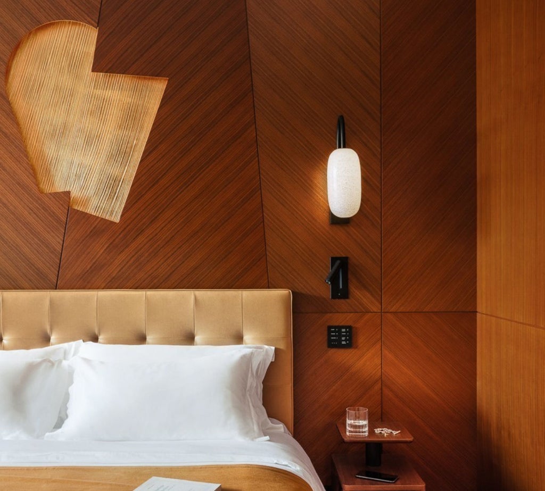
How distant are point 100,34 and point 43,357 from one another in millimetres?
1561

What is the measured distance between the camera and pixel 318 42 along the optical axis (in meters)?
2.73

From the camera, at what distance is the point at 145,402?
87.7 inches

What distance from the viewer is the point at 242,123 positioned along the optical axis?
2.74 metres

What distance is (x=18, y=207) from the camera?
2.74 m

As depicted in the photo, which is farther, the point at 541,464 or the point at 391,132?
the point at 391,132

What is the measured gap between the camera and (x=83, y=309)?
2643 mm

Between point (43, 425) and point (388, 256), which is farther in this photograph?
point (388, 256)

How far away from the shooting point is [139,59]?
2.74m

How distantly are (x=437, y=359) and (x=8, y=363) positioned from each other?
1.93m

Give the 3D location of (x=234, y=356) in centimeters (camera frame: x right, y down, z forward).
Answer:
(-16, 48, 241)

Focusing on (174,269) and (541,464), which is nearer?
(541,464)

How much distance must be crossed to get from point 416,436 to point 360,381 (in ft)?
1.21

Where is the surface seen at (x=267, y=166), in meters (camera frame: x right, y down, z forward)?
(-0.02, -0.39, 2.73)

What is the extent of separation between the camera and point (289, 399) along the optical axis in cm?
260

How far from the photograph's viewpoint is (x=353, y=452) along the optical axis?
2660 millimetres

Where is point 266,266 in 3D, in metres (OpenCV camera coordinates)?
(-0.03, 0.10, 2.72)

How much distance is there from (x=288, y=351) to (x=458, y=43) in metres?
1.69

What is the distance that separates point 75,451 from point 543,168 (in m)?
2.01

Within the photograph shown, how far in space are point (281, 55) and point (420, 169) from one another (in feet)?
2.88

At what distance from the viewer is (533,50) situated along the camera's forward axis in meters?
2.14
